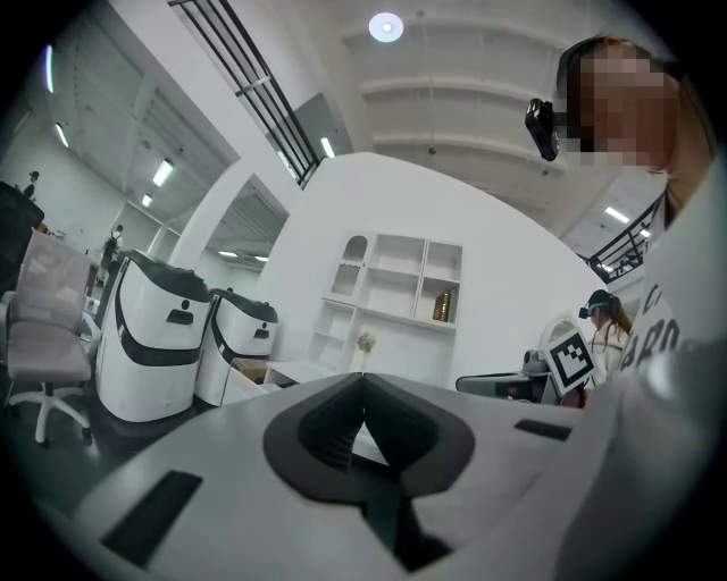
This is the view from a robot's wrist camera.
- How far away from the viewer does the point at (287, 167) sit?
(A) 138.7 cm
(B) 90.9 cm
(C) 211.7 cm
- C
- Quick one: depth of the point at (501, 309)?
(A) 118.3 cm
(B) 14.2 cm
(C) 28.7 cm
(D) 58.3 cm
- A
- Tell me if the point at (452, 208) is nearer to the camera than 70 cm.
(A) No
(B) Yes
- A
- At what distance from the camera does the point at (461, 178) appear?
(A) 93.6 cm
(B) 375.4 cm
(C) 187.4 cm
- B
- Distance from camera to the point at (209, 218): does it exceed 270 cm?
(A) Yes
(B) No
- B
